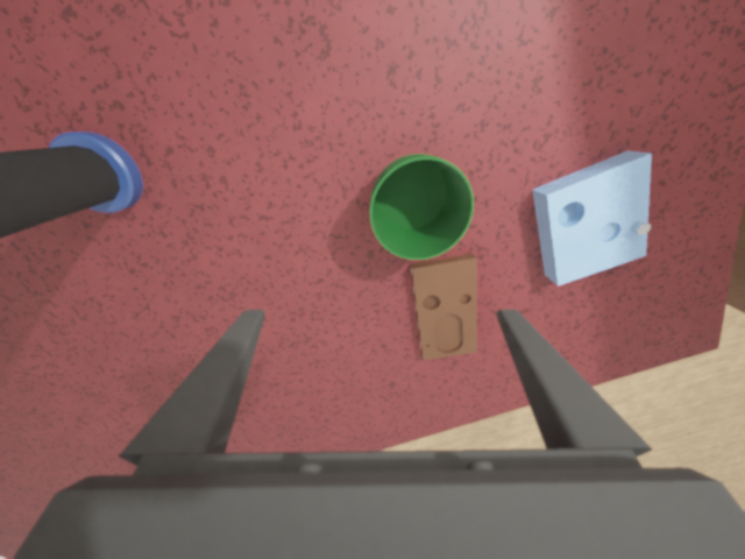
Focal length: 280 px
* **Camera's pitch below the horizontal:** 61°
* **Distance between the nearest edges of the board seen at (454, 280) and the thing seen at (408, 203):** 49mm
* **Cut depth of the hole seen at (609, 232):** 6mm
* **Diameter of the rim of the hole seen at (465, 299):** 18mm
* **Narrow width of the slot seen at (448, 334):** 46mm
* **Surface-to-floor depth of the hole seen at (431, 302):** 9mm
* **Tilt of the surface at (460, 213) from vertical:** 2°
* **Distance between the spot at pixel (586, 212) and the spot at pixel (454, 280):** 180mm
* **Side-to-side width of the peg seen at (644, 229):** 15mm
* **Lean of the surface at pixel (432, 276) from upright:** 90°
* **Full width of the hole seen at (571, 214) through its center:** 33mm
